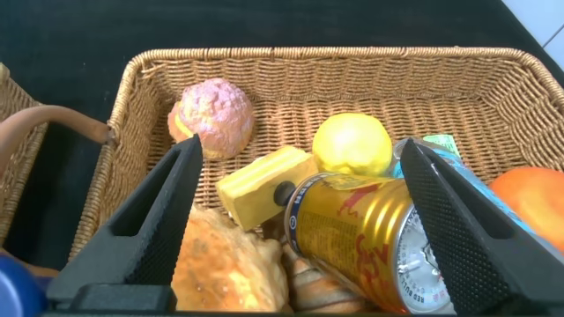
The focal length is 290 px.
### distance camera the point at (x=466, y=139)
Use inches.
12.4 inches

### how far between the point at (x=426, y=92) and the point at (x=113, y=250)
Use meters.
0.365 meters

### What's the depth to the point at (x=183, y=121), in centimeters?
25.5 centimeters

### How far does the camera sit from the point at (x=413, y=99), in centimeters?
34.2 centimeters

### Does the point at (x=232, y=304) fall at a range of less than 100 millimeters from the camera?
no

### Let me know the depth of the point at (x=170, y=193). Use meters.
0.094 meters

